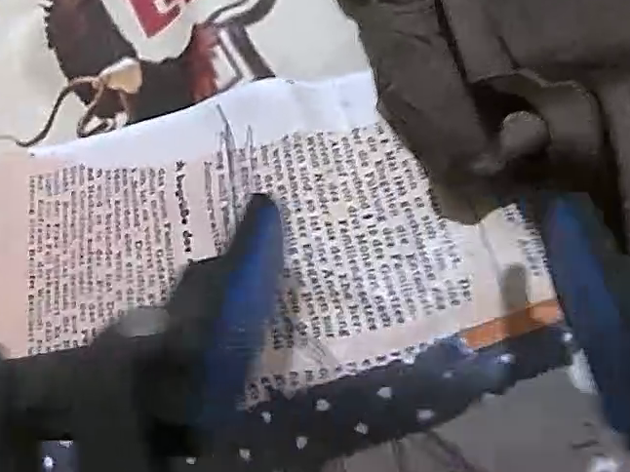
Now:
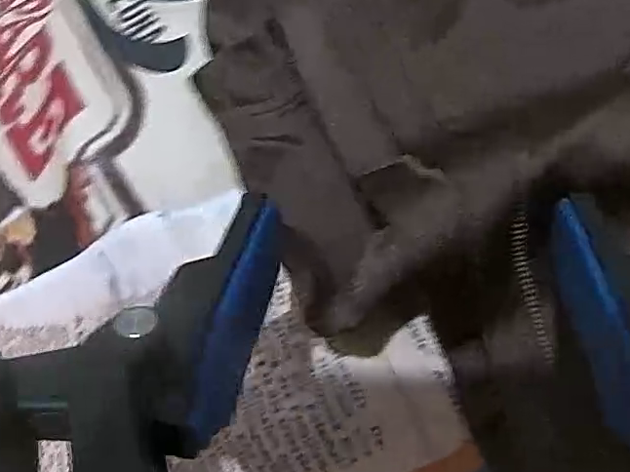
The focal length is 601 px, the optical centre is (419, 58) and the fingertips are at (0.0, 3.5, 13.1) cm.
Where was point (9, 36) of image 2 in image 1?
out of view
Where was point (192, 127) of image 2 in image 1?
[323, 15]
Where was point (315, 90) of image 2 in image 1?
[447, 6]
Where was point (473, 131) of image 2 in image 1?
[575, 63]
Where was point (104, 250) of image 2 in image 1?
[220, 106]
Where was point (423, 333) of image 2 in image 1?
[513, 210]
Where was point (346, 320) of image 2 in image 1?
[453, 187]
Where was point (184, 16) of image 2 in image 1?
out of view
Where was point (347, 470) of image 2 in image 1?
[435, 315]
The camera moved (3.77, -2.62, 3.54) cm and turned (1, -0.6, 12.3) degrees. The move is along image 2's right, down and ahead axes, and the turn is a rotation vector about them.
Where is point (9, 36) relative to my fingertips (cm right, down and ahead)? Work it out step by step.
In image 1: out of view, so can't triangulate
Estimated depth ≈ 22.3 cm
Right of the camera ≈ -18.3 cm
Down from the camera ≈ -1.0 cm
Offset = (right, down, depth) - fingertips = (-18.3, -1.0, 22.3) - (0.0, 3.5, 13.1) = (-18.3, -4.5, 9.2) cm
Between the fingers? no
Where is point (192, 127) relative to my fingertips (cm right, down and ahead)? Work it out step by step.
In image 1: (323, 15)
Lens distortion: too large to triangulate
Estimated depth ≈ 18.1 cm
Right of the camera ≈ -7.2 cm
Down from the camera ≈ 2.2 cm
Offset = (right, down, depth) - fingertips = (-7.2, 2.2, 18.1) - (0.0, 3.5, 13.1) = (-7.2, -1.3, 5.0) cm
Between the fingers? no
